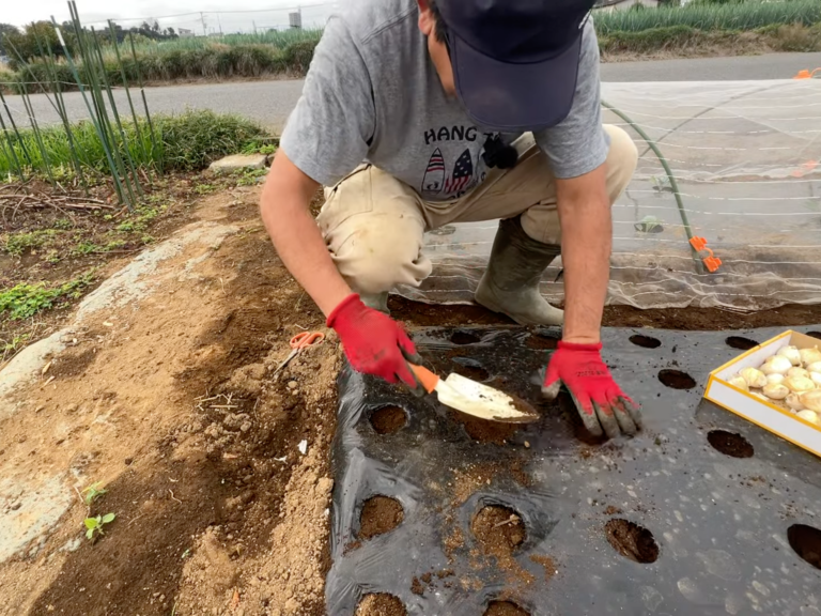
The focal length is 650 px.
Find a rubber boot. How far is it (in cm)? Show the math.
Pixel: (517, 276)
Endpoints: (508, 218), (527, 324)
Size in the image = sqrt((527 - 508)^2 + (324 - 218)^2) = 108 px
Physical size: about 21.5 cm
Depth = focal length * physical size / size in the image = 650 * 21.5 / 108 = 129.4 cm
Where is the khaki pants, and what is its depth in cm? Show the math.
Pixel: (401, 215)
Endpoints: (326, 244), (635, 163)
Size in the image = sqrt((635 - 326)^2 + (244 - 163)^2) = 319 px
Physical size: about 55.7 cm
Depth = focal length * physical size / size in the image = 650 * 55.7 / 319 = 113.5 cm
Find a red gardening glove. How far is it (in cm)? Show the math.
Pixel: (374, 342)
Endpoints: (338, 306), (422, 390)
Size in the image = sqrt((422 - 338)^2 + (390 - 306)^2) = 119 px
Physical size: about 17.6 cm
Depth = focal length * physical size / size in the image = 650 * 17.6 / 119 = 96.1 cm
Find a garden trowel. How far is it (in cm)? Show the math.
Pixel: (475, 397)
Endpoints: (409, 366), (535, 420)
Size in the image = sqrt((535 - 409)^2 + (420 - 366)^2) = 137 px
Physical size: about 19.6 cm
Depth = focal length * physical size / size in the image = 650 * 19.6 / 137 = 93.0 cm
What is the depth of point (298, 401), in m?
1.14
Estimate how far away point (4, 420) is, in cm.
115.3
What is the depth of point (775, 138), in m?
1.43
